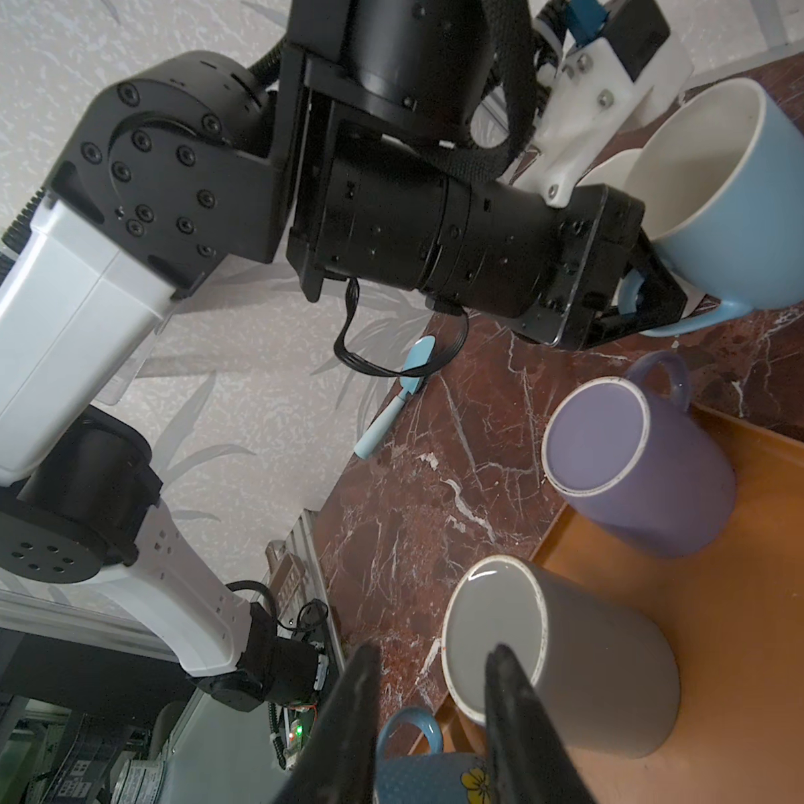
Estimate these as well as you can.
What's the purple mug at (637, 467)'s width? A rough figure will do. Tell me briefly.
=> Around 4in, I'd say.
What's the length of the vector from the purple mug at (637, 467) to the light blue mug at (731, 182)? A rough figure will do. Tell me briefly.
=> Estimated: 5in.
distance camera the light blue mug at (731, 182)
A rough figure will do. Answer in a sentence.
=> The camera is 8in from the light blue mug at (731, 182).
